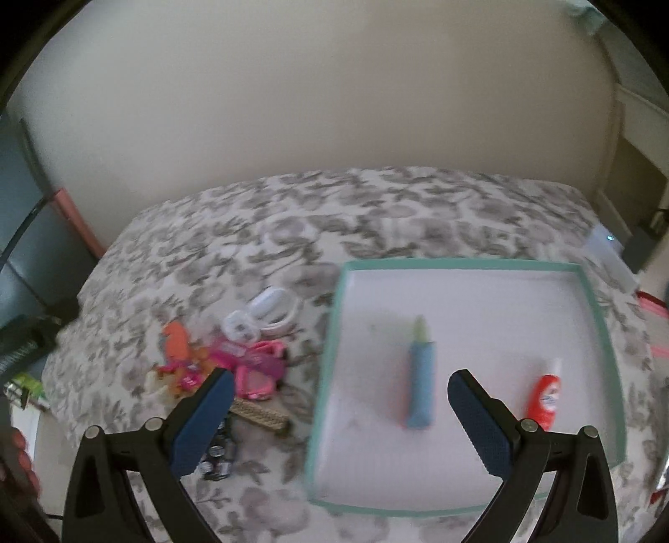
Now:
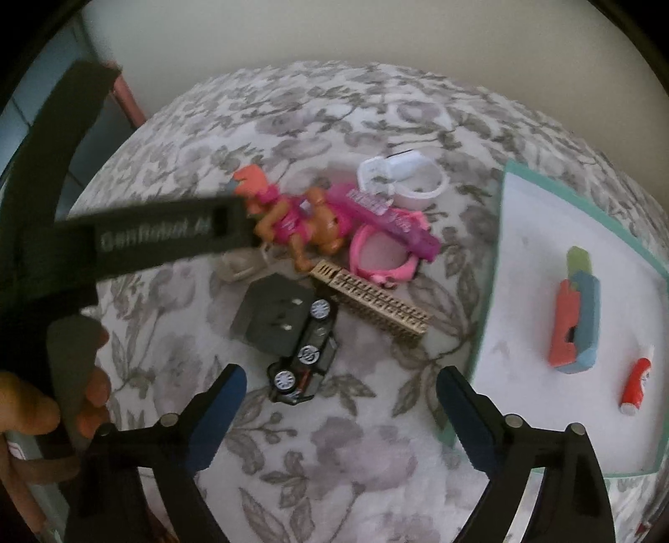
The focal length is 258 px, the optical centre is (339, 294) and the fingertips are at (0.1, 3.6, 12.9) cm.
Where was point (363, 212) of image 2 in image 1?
[231, 356]
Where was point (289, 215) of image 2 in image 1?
[186, 375]
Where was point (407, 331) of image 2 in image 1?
[273, 429]
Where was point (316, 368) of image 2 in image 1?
[225, 458]
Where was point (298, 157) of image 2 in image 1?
[205, 304]
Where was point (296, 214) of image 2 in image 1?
[189, 373]
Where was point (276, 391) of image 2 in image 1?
[203, 473]
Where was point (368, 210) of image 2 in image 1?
[232, 355]
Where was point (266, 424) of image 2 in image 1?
[213, 496]
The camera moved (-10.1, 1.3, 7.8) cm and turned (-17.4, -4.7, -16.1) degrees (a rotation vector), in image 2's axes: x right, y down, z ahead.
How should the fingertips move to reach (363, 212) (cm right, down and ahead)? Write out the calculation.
Same point in image 1: (231, 356)
Lens distortion: too large to triangulate
Depth ≈ 15.6 cm
Right of the camera ≈ 1.6 cm
Down from the camera ≈ -5.2 cm
From the fingertips = (right, down, depth) - fingertips = (1.6, -5.2, 15.6) - (0.1, 3.6, 12.9) = (1.5, -8.8, 2.7) cm
Between the fingers? no
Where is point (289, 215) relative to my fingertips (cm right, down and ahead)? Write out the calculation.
Same point in image 1: (186, 375)
Lens distortion: too large to triangulate
Depth ≈ 14.4 cm
Right of the camera ≈ -2.9 cm
Down from the camera ≈ -4.6 cm
From the fingertips = (right, down, depth) - fingertips = (-2.9, -4.6, 14.4) - (0.1, 3.6, 12.9) = (-3.0, -8.2, 1.5) cm
Between the fingers? no
